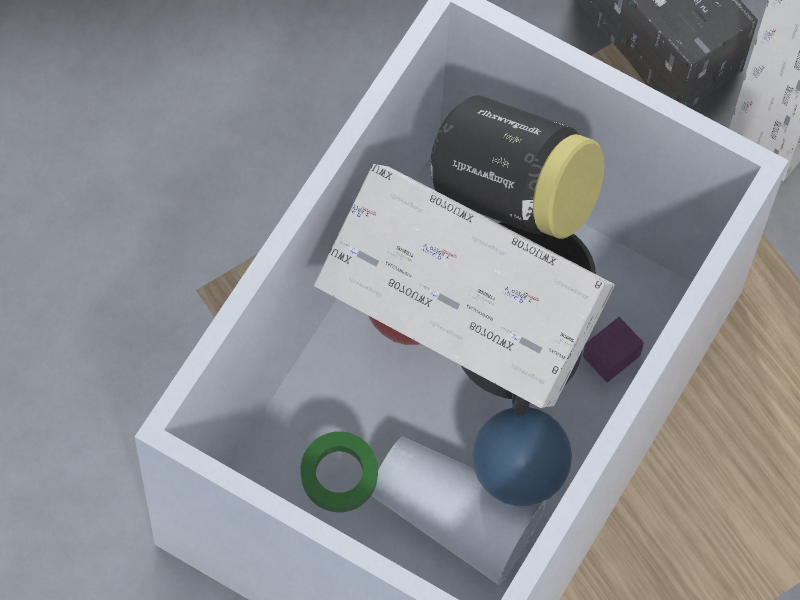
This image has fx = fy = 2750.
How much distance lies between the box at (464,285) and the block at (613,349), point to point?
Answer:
about 22 centimeters
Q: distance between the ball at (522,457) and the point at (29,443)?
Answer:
about 36 centimeters
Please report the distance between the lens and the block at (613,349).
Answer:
about 194 centimeters
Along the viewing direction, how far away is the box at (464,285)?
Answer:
about 176 centimeters
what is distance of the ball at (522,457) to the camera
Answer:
about 181 centimeters
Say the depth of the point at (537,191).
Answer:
about 177 centimeters
